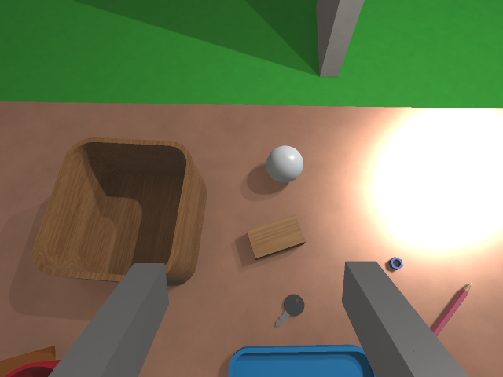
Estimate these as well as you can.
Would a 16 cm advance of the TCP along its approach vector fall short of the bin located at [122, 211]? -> yes
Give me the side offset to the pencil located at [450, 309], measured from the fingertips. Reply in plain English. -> The side offset from the fingertips to the pencil located at [450, 309] works out to 21.8 cm to the right.
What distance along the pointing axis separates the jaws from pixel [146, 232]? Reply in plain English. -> The fingertips would draw even with pixel [146, 232] after a forward move of 23.2 cm.
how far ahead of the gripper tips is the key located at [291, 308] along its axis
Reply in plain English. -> Along where the gripper points, the separation between its tips and the key located at [291, 308] is 17.5 cm.
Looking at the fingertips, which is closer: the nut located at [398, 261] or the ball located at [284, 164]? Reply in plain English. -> Of the nut located at [398, 261] and the ball located at [284, 164], the one with less distance to the fingertips is the ball.
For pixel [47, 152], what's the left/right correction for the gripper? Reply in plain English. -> With respect to the gripper tips, the lateral displacement of pixel [47, 152] is 29.9 cm to the left.
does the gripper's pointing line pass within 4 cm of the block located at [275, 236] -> no
